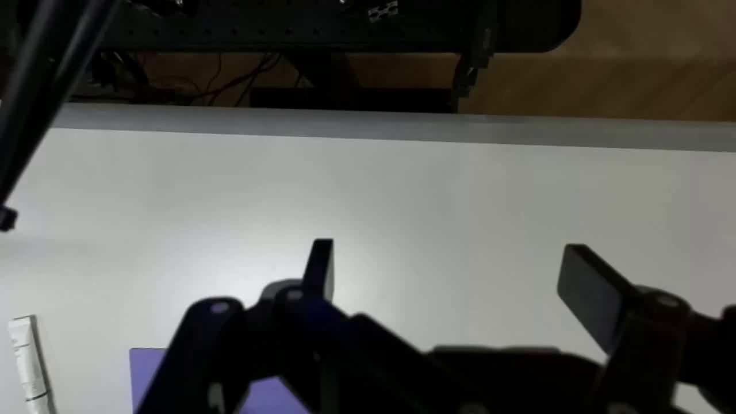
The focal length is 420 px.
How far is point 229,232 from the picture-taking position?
21.19 inches

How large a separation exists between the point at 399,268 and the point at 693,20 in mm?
1295

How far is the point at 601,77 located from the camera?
1.260 meters

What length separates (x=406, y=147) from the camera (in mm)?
512

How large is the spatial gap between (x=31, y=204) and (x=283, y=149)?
0.349m

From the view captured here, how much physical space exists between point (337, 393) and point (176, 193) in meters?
0.509

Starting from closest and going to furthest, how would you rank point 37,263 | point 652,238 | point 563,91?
1. point 652,238
2. point 37,263
3. point 563,91

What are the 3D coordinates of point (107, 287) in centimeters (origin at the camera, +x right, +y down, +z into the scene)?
(-34.9, 10.4, 56.1)

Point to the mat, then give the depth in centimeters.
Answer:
(270, 397), 54.3 centimeters

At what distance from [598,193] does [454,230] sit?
0.564 feet

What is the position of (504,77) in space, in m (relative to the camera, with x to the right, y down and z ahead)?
(0.409, -0.402, 1.283)

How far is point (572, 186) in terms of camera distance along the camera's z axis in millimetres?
498

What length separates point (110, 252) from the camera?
0.556 m

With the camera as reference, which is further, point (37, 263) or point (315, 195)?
point (37, 263)

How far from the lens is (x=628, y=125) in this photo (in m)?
0.495

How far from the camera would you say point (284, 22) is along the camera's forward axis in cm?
51.4

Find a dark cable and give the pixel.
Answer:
[45,86]

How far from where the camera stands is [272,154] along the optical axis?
1.729 ft

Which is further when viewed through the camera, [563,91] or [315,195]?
[563,91]
